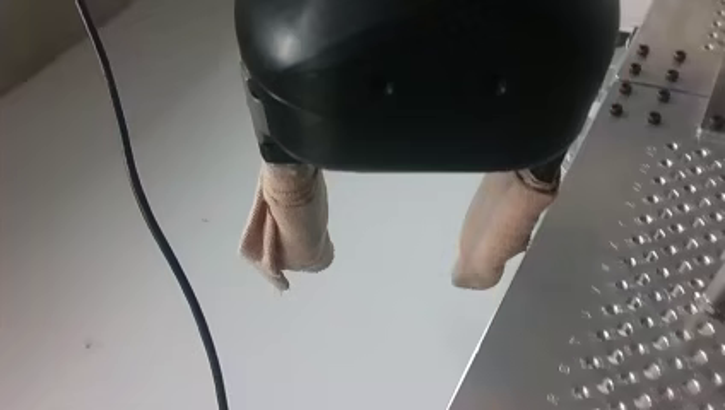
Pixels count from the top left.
(1) At what distance from the camera does the spot at x=156, y=380 appear in metres? A rough figure will do.
Solution: 1.1
(2) Please estimate how far the spot at x=89, y=209 lies from the spot at x=70, y=159. Use metres. A rough figure will do.
Solution: 0.3
(3) Tell me the distance from the viewpoint to the spot at x=62, y=123. Use metres. A rough figure will do.
Solution: 1.8
(4) Depth-wise, how much farther is the spot at x=89, y=209 than the spot at x=666, y=385 in metres? A rough figure will do.
Solution: 1.2
(5) The spot at x=70, y=159 and the spot at x=209, y=226: which is further from the camera?
Solution: spot at x=70, y=159
(6) Compute the depth of the spot at x=436, y=199 in camera coordinates. Use metres. A rough figure will do.
Solution: 1.3
(7) How far are the spot at x=666, y=385 and the spot at x=62, y=123 from each other in metres? A rough figure will do.
Solution: 1.9
